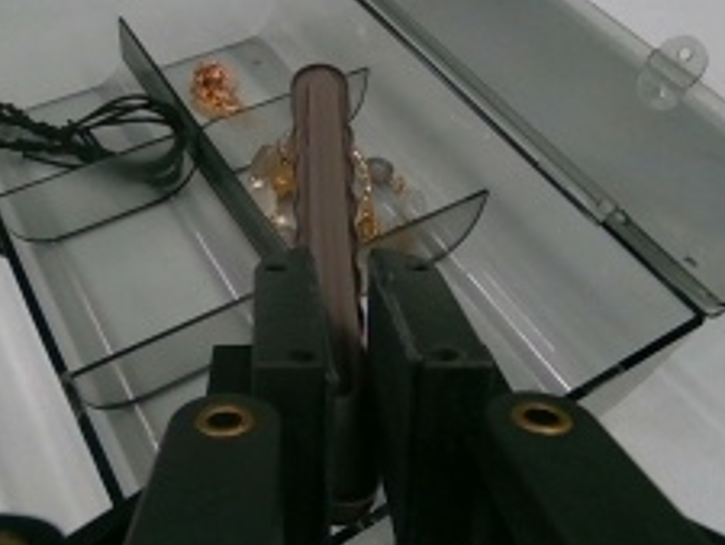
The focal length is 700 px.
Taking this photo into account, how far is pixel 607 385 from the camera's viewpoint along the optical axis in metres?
0.144

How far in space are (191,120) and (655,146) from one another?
161 millimetres

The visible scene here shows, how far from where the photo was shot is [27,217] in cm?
18.2

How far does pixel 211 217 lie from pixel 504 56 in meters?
0.139

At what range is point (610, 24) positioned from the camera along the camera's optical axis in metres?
0.298

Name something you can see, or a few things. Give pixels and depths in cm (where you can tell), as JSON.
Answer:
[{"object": "black cord", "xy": [85, 127]}, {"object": "lid", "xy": [584, 98], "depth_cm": 26.7}, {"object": "slim brown tube", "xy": [320, 146]}]

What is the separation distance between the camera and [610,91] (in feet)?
0.888

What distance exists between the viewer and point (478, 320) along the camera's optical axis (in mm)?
198

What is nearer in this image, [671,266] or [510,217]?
[671,266]

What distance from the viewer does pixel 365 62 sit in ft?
0.727

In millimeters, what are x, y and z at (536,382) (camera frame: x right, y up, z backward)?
(45, -28, -190)

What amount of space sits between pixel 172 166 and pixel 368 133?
0.209 feet

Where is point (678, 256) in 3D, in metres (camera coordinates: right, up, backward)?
(0.096, 0.005, -0.226)

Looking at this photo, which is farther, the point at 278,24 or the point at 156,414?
the point at 278,24

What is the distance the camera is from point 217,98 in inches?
9.24

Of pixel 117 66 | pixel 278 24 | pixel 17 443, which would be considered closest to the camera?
pixel 17 443

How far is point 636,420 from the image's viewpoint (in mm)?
191

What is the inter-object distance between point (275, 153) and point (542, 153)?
0.077 metres
